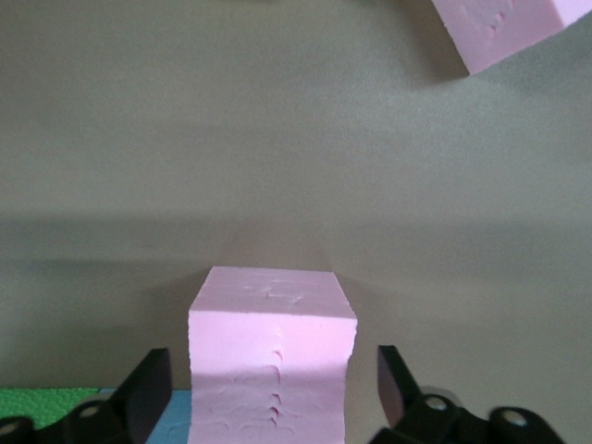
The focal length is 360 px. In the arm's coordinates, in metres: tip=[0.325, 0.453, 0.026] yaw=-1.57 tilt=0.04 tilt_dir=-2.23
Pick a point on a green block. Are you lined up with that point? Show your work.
Green block: at (46, 393)
Spot straight below the gripper: (274, 353)
Error right in the picture ~ -0.123 m
Error up in the picture ~ -0.033 m
Picture right, in the arm's axes = (cos(yaw), sin(yaw)) = (cos(-1.57), sin(-1.57)) = (0.001, -1.000)
Picture up, in the arm's axes = (-sin(yaw), cos(yaw)) = (1.000, 0.001)
Move = error right * picture right + error up * picture up = -0.123 * (0.001, -1.000) + (-0.033) * (1.000, 0.001) = (-0.033, 0.123) m
Target = tip + move = (0.325, 0.453) + (-0.033, 0.123) = (0.292, 0.576) m
Length of the move = sqrt((-0.033)**2 + 0.123**2) = 0.127 m
Lined up (within 0.02 m)? 0.127 >= 0.02, so no
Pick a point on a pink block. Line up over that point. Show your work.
Pink block: at (274, 355)
Spot straight below the gripper: (274, 353)
Error right in the picture ~ 0.001 m
Error up in the picture ~ 0.017 m
Picture right, in the arm's axes = (cos(yaw), sin(yaw)) = (cos(-1.57), sin(-1.57)) = (0.001, -1.000)
Picture up, in the arm's axes = (-sin(yaw), cos(yaw)) = (1.000, 0.001)
Move = error right * picture right + error up * picture up = 0.001 * (0.001, -1.000) + 0.017 * (1.000, 0.001) = (0.017, -0.001) m
Target = tip + move = (0.325, 0.453) + (0.017, -0.001) = (0.342, 0.452) m
Length of the move = sqrt(0.017**2 + (-0.001)**2) = 0.017 m
Lined up already (within 0.02 m)? 0.017 < 0.02, so yes
